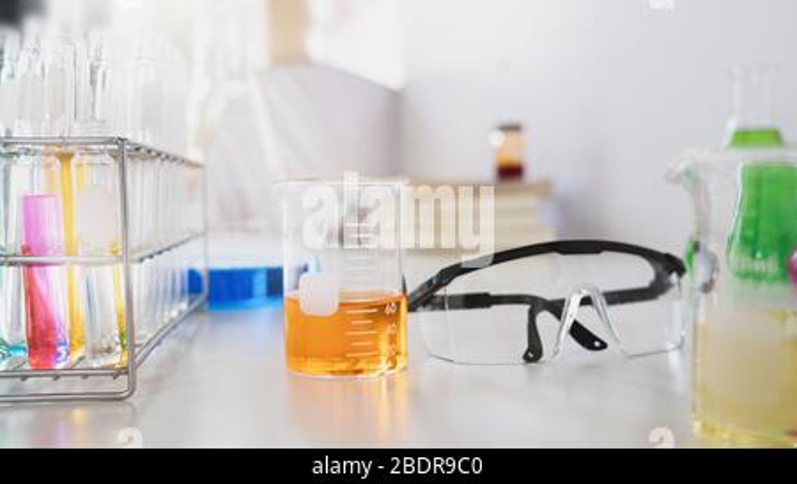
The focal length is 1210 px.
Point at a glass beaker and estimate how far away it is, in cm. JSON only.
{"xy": [344, 277], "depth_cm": 56.6}
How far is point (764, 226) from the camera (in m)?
0.540
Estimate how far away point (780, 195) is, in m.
0.532
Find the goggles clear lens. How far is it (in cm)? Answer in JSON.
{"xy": [555, 311], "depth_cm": 59.6}
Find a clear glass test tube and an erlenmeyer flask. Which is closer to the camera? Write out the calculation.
Clear glass test tube: pixel (100, 245), depth ≈ 52.8 cm
Erlenmeyer flask: pixel (753, 109), depth ≈ 66.6 cm
Compare the depths: 52.8 < 66.6
Closer: clear glass test tube
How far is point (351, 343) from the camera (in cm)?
54.2
